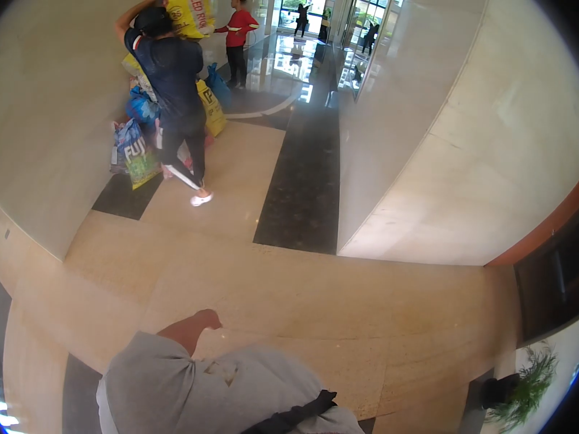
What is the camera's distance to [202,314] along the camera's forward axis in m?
0.600

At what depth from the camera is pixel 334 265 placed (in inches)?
61.04

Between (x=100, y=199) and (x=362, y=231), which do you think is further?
(x=100, y=199)

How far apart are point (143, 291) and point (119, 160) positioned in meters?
1.157

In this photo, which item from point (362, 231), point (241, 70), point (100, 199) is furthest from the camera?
point (241, 70)

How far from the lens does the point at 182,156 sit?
1.635 meters

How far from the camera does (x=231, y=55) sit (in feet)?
7.621

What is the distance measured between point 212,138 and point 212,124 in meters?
0.147

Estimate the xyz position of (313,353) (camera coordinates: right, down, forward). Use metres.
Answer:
(0.176, 0.902, 1.264)

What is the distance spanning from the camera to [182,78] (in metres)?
0.855

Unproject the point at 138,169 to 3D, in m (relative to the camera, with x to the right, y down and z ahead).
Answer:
(-1.248, -0.406, 1.502)

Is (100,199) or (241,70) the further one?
(241,70)

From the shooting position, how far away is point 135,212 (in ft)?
4.952

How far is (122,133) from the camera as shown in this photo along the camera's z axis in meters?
1.293

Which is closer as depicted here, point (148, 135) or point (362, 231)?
point (362, 231)

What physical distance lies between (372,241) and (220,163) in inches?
56.32

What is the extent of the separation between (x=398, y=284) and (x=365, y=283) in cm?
30.5

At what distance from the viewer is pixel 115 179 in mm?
1530

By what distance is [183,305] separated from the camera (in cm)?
130.2

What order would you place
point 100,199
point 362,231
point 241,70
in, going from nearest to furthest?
1. point 362,231
2. point 100,199
3. point 241,70

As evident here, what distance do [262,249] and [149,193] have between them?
3.596 feet

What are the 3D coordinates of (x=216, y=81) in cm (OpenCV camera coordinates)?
(-79.7, -155.0, 208.1)

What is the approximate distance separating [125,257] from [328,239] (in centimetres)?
156.5
